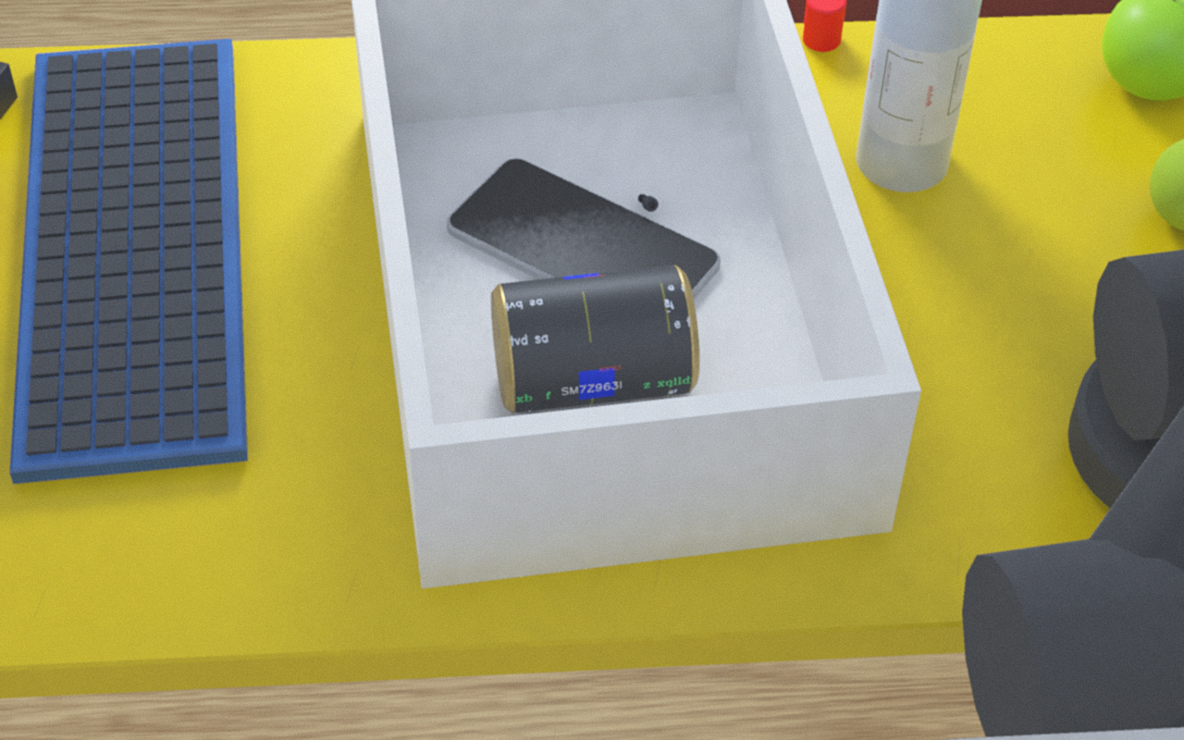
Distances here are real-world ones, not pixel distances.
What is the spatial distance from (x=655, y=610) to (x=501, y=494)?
112mm

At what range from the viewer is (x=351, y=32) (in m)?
2.662

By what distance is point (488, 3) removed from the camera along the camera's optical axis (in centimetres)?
126.7

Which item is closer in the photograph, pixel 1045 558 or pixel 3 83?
pixel 1045 558

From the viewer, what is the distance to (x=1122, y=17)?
132.6cm

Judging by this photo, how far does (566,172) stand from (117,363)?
31.4 cm

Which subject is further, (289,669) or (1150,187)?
(1150,187)

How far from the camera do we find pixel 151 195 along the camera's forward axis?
1.263 m

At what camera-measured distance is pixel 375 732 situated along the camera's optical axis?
1.974 m

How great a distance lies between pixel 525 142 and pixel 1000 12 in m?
1.471

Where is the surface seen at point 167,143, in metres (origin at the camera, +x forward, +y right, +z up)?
(1.294, -0.270, 0.144)

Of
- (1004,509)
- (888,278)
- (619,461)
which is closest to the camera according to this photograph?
(619,461)

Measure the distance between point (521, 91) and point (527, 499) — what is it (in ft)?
1.222

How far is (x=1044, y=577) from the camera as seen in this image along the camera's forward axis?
0.841 meters

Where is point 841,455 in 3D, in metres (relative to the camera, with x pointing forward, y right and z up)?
(1.062, 0.130, -0.045)

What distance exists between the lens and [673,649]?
1.083 meters

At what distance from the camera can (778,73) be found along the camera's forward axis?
3.994 feet

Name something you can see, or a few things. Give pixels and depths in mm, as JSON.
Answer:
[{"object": "can", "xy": [595, 339], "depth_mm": 1122}, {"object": "phone", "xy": [569, 229], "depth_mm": 1257}]
